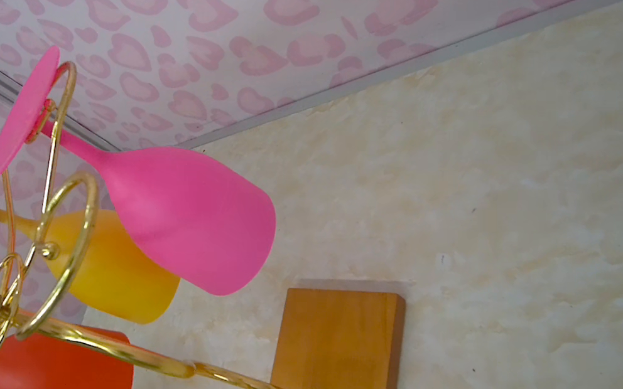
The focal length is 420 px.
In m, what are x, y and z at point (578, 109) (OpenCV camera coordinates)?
(0.206, -0.062, 0.425)

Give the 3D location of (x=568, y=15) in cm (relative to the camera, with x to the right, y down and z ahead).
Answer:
(21.9, -15.0, 47.8)

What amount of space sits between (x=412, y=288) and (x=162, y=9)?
0.439 metres

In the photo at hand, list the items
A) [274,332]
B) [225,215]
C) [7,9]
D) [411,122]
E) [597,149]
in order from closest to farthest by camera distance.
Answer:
1. [225,215]
2. [597,149]
3. [274,332]
4. [411,122]
5. [7,9]

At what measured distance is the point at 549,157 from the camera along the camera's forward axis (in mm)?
418

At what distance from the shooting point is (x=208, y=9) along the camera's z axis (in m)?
0.539

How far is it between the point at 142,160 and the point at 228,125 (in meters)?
0.500

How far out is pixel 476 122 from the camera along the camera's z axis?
469 millimetres

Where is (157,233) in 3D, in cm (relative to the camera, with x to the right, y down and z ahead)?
(-9.3, 2.2, 24.2)

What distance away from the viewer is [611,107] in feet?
1.356

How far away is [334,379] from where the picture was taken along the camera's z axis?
39.9cm

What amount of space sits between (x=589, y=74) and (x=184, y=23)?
0.428 meters

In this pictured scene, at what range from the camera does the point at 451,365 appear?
1.239 ft

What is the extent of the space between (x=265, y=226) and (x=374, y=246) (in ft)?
0.670

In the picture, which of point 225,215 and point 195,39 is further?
point 195,39

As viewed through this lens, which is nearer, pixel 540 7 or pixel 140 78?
pixel 540 7

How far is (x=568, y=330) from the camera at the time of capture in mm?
354

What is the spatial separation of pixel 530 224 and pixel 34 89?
0.380m

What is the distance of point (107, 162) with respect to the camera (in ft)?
0.755

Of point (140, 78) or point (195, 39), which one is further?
point (140, 78)

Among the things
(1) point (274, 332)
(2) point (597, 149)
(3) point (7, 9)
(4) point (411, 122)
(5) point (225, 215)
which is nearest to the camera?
(5) point (225, 215)

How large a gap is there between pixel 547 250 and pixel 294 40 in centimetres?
35.3

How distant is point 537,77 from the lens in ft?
1.502
